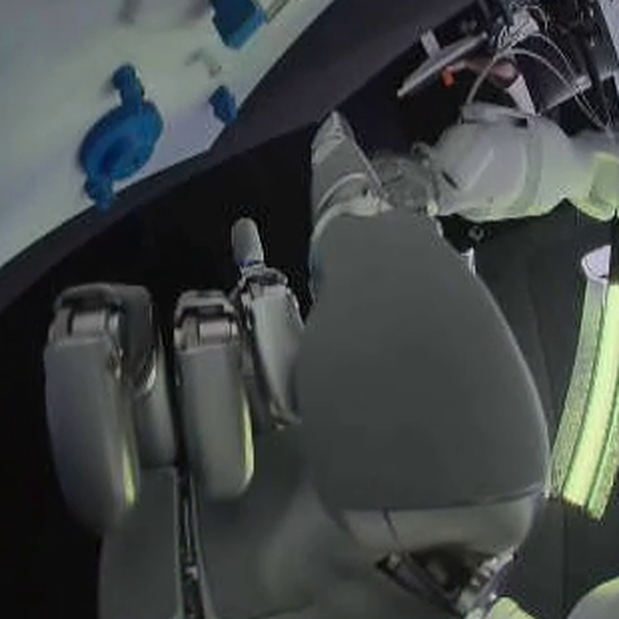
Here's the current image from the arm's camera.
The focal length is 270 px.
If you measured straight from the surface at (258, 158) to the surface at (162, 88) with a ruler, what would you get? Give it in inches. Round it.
About 31 in
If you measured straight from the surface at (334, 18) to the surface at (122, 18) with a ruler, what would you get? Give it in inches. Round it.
About 8 in
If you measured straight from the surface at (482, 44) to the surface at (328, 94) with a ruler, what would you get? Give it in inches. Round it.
About 46 in
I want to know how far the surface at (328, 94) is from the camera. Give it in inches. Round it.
About 19 in
